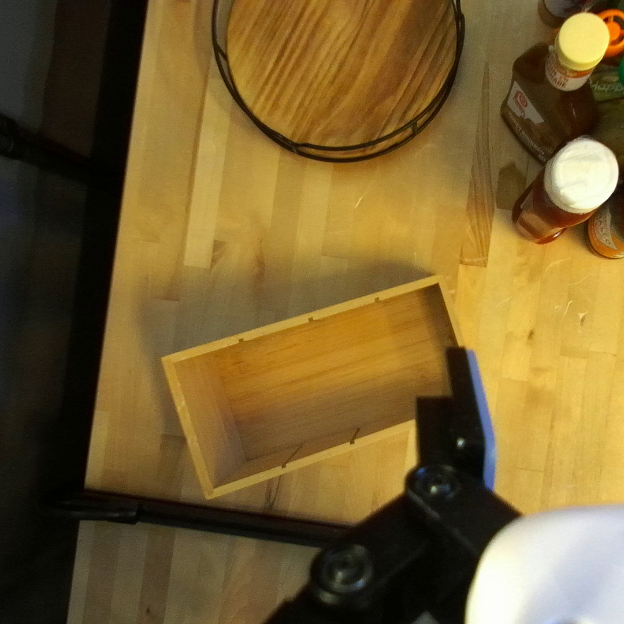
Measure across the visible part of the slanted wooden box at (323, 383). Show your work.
Actual size ~ 26.9 cm
Edge pixels: (183, 428), (458, 341)
Size in pixels = sqrt((458 - 183)**2 + (428 - 341)**2) = 288 px
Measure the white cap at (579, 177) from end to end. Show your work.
Actual size ~ 5.8 cm
Edge pixels: (554, 203), (608, 149)
Size in pixels = sqrt((608 - 554)**2 + (203 - 149)**2) = 76 px
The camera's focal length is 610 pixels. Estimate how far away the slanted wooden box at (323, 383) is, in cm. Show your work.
Depth = focal length * actual size / size in pixels = 610 * 26.9 / 288 = 57.0 cm
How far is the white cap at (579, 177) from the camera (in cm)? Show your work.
Depth = focal length * actual size / size in pixels = 610 * 5.8 / 76 = 46.6 cm
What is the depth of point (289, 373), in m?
0.61
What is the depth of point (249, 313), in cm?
62.4
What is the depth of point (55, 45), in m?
0.74
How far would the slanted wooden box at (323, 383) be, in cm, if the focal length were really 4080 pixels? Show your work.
Depth = focal length * actual size / size in pixels = 4080 * 26.9 / 288 = 381.1 cm
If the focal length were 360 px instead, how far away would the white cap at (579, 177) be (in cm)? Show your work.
Depth = focal length * actual size / size in pixels = 360 * 5.8 / 76 = 27.5 cm
